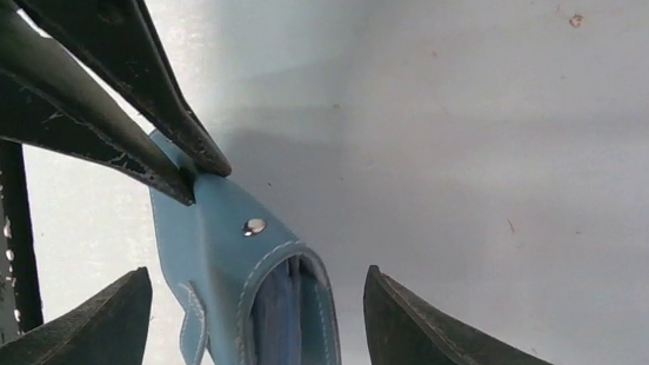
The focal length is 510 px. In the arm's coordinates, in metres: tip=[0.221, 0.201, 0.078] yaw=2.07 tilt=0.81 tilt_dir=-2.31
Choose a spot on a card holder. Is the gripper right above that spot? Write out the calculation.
Card holder: at (247, 278)
Going straight down, the gripper lands at: (255, 282)
Error right in the picture: about 0.005 m
Error up in the picture: about 0.007 m
Picture right, in the arm's axes = (cos(yaw), sin(yaw)) = (cos(2.07), sin(2.07)) = (-0.479, 0.878)
Picture up, in the arm's axes = (-sin(yaw), cos(yaw)) = (-0.878, -0.479)
Move = error right * picture right + error up * picture up = 0.005 * (-0.479, 0.878) + 0.007 * (-0.878, -0.479) = (-0.009, 0.001) m
New position = tip + move = (0.221, 0.201) + (-0.009, 0.001) = (0.212, 0.202) m
Distance to move = sqrt((-0.009)^2 + 0.001^2) = 0.009 m
Lined up (within 0.02 m)? 0.009 < 0.02, so yes
